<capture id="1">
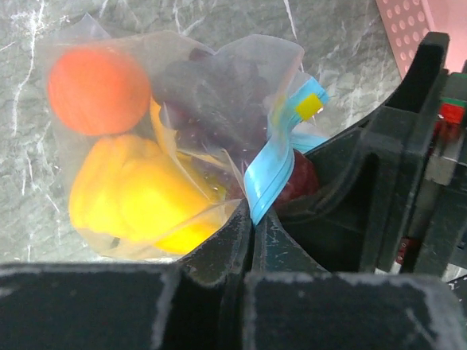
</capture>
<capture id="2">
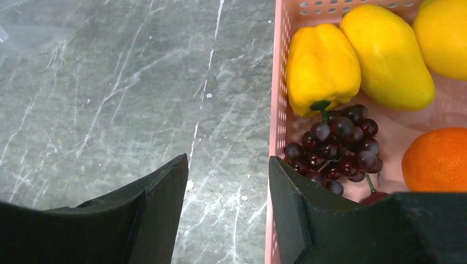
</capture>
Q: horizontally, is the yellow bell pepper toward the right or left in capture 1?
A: left
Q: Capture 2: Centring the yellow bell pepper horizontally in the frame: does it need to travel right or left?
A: left
